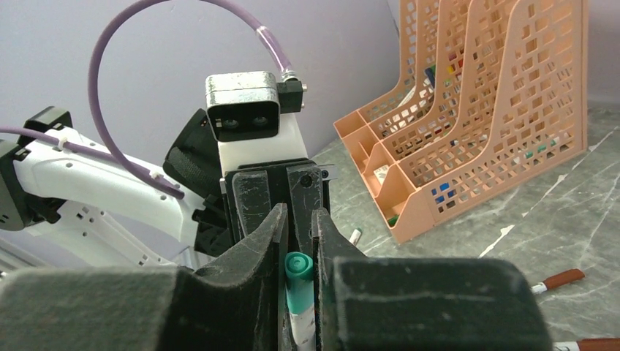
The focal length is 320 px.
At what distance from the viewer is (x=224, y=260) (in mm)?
83

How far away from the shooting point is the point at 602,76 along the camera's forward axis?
52.4cm

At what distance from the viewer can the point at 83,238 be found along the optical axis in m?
0.385

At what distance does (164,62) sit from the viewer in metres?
0.648

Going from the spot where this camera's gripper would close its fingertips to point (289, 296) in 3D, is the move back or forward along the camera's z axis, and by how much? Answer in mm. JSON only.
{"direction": "back", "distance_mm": 18}

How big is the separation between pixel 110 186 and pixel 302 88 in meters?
0.236

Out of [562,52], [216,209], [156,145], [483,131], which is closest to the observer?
[216,209]

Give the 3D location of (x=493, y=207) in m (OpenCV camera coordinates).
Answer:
(0.275, 0.051, 0.488)

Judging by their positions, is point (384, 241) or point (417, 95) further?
point (417, 95)

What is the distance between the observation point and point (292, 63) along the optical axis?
76.6cm

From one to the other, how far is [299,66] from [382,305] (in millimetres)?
795

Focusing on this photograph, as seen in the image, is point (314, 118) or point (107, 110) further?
point (314, 118)

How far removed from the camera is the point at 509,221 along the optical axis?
458 millimetres

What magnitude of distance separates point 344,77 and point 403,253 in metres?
0.512

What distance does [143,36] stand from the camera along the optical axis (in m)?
0.618

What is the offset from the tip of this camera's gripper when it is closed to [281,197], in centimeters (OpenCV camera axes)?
(-1.6, -0.4, 5.2)

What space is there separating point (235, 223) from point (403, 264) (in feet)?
0.621

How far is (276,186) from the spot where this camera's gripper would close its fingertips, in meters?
0.058

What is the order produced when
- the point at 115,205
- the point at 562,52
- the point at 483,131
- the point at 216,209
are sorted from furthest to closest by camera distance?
1. the point at 483,131
2. the point at 562,52
3. the point at 115,205
4. the point at 216,209

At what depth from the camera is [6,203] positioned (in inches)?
12.50

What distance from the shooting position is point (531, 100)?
0.416 meters

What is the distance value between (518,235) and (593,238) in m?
0.080

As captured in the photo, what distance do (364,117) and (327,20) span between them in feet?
0.857

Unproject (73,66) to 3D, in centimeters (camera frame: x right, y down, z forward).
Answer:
(-45.4, -20.2, 58.8)

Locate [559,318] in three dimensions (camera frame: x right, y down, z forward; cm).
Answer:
(27.2, 16.1, 35.0)

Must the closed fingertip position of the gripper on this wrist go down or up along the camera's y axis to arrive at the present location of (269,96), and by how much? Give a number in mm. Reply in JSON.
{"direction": "up", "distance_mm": 63}

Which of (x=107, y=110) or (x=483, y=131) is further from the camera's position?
(x=107, y=110)
